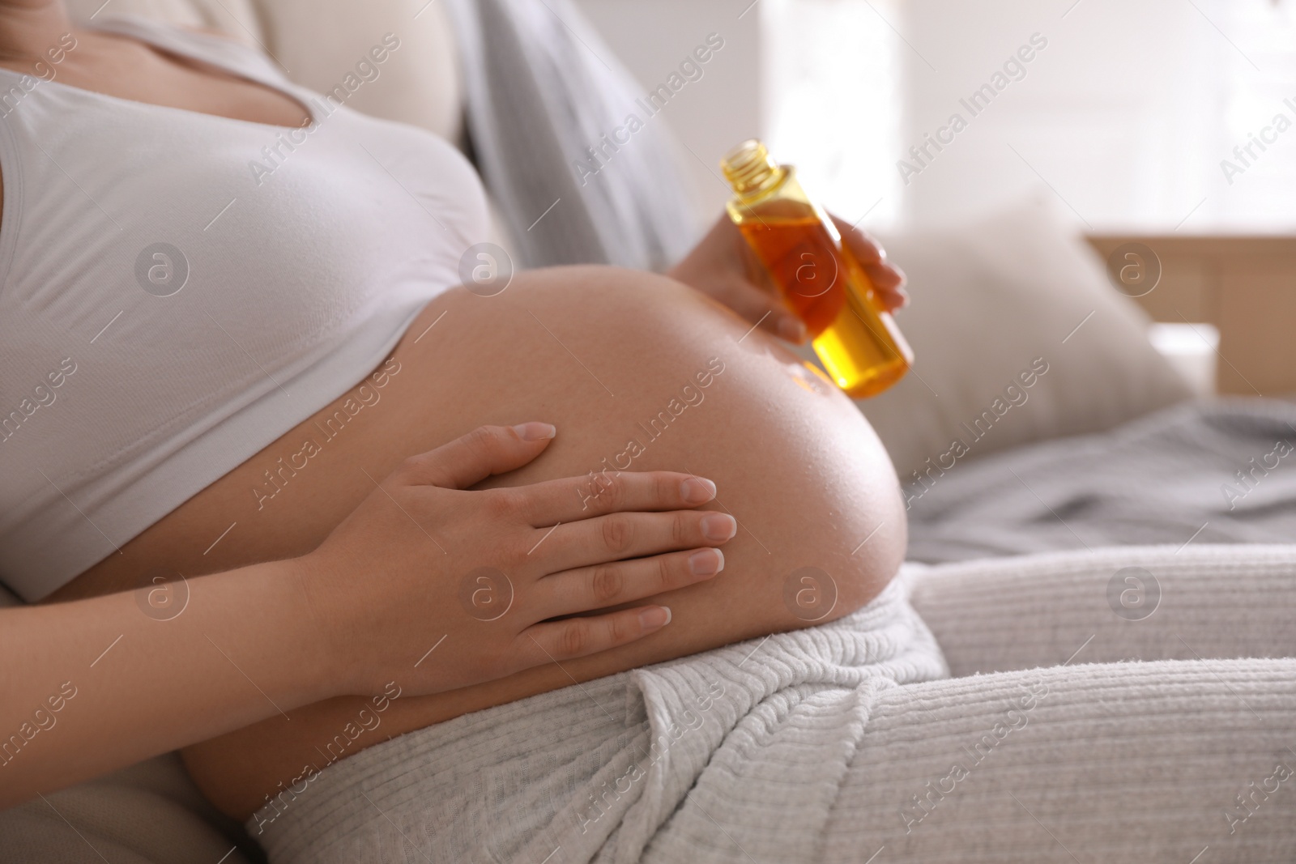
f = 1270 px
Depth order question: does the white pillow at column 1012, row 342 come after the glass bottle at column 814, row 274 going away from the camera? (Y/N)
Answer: Y
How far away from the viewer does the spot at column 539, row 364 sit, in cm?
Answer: approx. 51.3 centimeters
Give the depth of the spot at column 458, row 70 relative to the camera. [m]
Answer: approx. 0.959 meters
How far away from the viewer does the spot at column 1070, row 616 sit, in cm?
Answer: approx. 53.6 centimeters
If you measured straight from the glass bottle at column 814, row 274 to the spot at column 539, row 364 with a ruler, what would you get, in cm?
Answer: approx. 14.3 centimeters
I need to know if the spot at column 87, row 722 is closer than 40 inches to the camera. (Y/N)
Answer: Y
